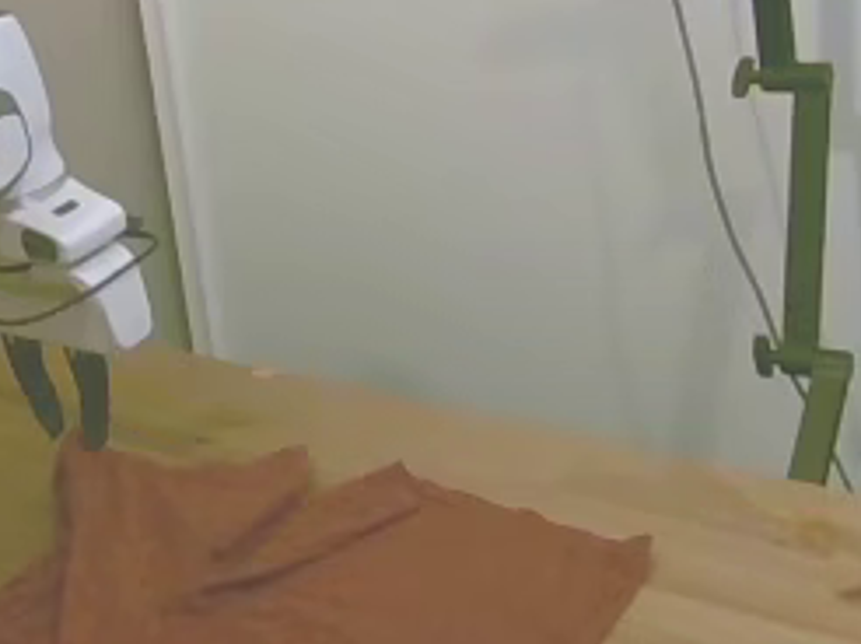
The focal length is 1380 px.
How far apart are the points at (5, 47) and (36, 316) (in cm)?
21.1
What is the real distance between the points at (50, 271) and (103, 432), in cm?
16.4
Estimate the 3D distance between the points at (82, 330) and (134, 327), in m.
0.043
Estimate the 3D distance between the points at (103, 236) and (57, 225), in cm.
3.3
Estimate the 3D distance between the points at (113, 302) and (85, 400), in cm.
11.6
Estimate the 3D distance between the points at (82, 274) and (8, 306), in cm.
11.2
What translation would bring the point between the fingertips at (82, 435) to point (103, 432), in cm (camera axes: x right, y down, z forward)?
1.9, -0.6, -1.8
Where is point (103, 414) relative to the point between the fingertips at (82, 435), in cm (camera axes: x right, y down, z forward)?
1.9, -2.1, -2.4
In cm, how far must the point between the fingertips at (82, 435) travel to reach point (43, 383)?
5.3
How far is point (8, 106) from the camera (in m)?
0.922
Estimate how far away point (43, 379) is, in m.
1.083
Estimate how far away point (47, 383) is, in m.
1.086
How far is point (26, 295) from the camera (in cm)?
103.1
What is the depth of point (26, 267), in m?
1.008
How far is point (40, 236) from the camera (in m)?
0.965
